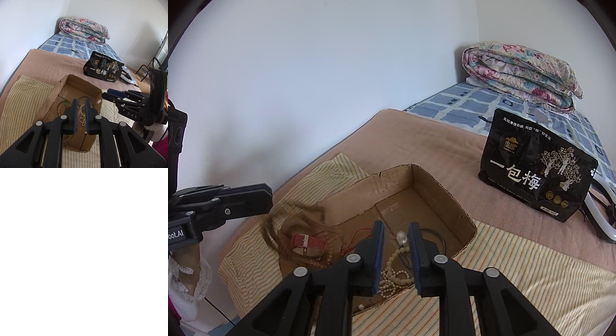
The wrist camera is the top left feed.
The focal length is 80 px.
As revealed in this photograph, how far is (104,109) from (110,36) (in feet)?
5.203

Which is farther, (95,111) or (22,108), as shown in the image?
(22,108)

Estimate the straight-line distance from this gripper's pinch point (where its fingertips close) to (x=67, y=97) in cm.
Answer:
19.2

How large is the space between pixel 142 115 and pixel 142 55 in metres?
2.372

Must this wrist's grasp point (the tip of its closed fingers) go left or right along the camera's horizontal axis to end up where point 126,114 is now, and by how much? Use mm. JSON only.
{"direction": "right", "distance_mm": 84}

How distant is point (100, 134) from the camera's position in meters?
0.062

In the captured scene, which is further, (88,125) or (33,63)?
(33,63)

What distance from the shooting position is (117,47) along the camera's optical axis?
156.9 centimetres

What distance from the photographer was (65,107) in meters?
0.284

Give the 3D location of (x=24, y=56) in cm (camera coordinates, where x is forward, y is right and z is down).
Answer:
(37.1, -36.4, -16.8)

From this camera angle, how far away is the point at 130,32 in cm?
128.7

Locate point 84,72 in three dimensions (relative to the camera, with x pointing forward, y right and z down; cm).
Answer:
(46.5, 0.3, -6.8)

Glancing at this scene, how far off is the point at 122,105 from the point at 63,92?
0.790 feet

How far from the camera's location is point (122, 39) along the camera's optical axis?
1432 millimetres

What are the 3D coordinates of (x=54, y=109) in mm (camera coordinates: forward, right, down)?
(262, -104, 92)

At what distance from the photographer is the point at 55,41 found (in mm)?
716

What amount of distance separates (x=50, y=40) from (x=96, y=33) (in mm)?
637

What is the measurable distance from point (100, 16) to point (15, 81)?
161.6cm

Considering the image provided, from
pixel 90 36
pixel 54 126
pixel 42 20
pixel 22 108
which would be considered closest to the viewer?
pixel 54 126

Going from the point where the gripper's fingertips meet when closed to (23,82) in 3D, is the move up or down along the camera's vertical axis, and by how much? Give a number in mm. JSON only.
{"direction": "up", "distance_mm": 36}

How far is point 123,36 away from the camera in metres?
1.370

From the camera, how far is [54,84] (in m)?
0.342

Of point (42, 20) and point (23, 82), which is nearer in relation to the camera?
point (23, 82)

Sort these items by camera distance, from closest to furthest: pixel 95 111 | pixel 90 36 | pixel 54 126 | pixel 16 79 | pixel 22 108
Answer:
pixel 54 126 → pixel 95 111 → pixel 22 108 → pixel 16 79 → pixel 90 36

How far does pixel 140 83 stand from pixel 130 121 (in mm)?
1638

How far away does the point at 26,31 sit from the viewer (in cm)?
27.6

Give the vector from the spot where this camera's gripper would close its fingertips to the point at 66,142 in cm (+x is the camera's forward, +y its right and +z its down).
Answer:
(7.0, -4.6, 15.7)
